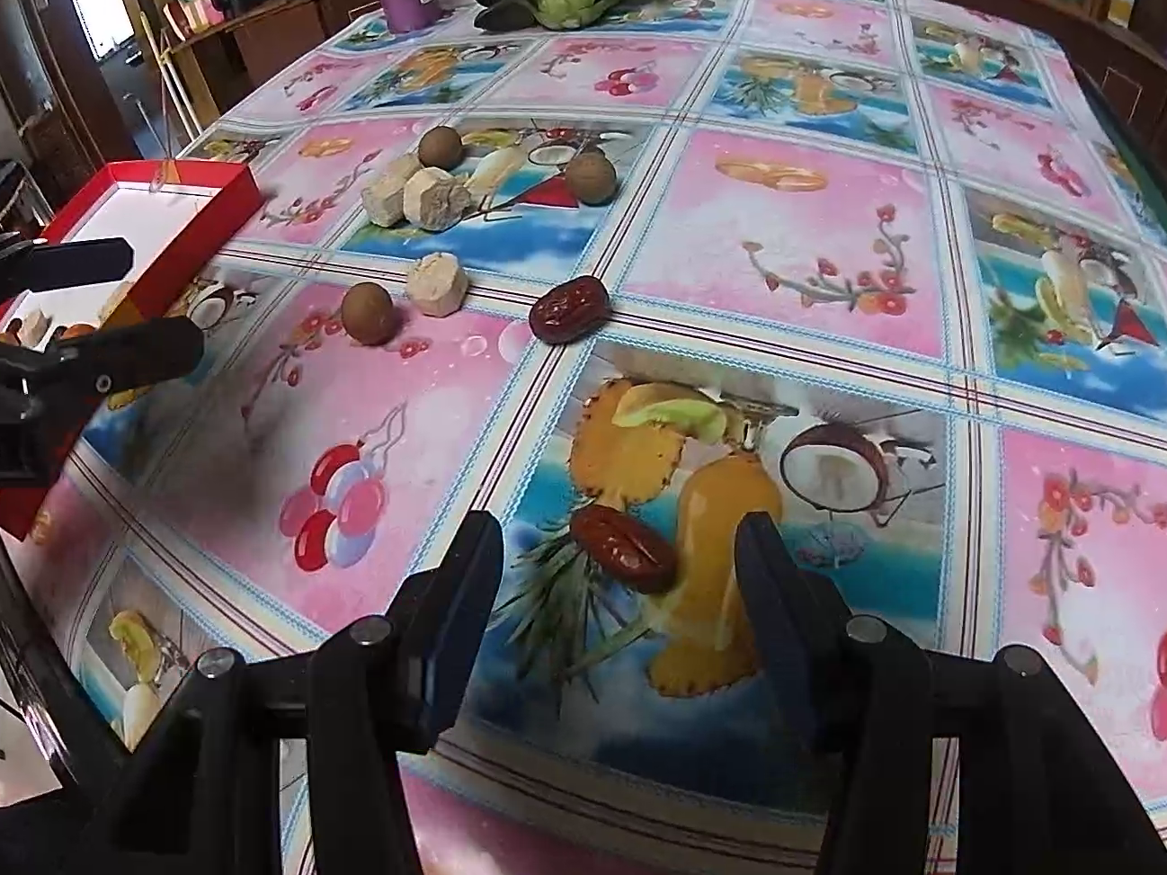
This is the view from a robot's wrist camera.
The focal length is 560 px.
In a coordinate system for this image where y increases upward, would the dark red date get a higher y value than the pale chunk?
no
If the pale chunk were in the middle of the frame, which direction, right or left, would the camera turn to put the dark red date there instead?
right
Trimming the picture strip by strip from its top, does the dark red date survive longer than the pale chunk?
yes
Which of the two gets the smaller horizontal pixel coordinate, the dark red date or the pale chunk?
the pale chunk
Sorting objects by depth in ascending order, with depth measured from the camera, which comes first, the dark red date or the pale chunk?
the dark red date
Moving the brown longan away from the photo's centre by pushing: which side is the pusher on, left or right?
right
